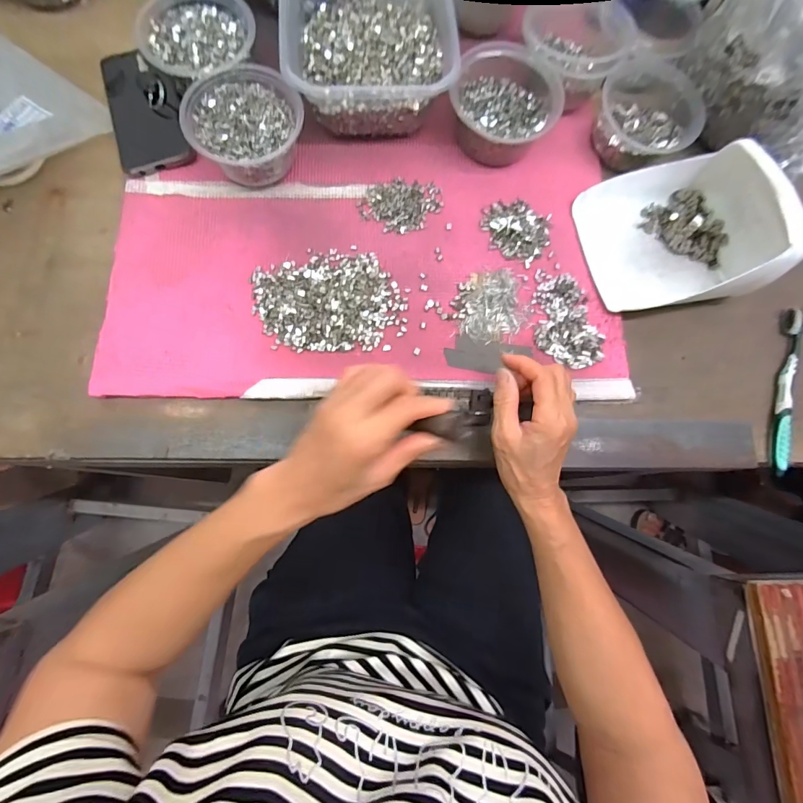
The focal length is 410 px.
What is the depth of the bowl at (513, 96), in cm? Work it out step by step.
Edges: (506, 41), (506, 166)
Actual size ≈ 13.6 cm
Size in the image = 166 - 41 = 125 px
Depth = focal length × actual size / size in the image = 410 × 13.6 / 125 = 44.6 cm
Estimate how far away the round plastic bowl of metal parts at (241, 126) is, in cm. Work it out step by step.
Edges: (247, 63), (248, 188)
Actual size ≈ 12.9 cm
Size in the image = √((248 - 247)² + (188 - 63)²) = 125 px
Depth = focal length × actual size / size in the image = 410 × 12.9 / 125 = 42.3 cm
